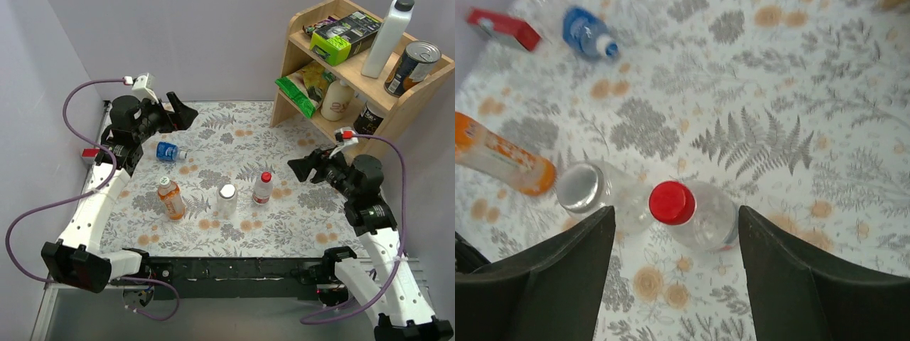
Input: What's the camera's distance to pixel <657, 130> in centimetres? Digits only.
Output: 45.3
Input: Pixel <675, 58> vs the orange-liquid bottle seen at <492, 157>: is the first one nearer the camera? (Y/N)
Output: N
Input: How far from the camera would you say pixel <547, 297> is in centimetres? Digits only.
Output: 7.4
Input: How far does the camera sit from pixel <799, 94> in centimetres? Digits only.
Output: 39.5
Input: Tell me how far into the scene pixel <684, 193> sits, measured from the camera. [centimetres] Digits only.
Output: 21.5
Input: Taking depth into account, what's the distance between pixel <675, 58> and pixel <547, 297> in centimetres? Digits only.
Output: 46.0
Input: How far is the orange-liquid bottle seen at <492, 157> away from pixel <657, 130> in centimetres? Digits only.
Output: 22.1
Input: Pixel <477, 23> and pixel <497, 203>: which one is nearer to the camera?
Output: pixel <497, 203>
